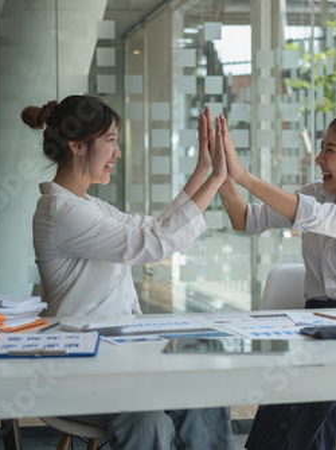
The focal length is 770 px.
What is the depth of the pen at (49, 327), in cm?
201.6
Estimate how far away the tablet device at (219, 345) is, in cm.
173.8
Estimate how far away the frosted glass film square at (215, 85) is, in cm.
410.9
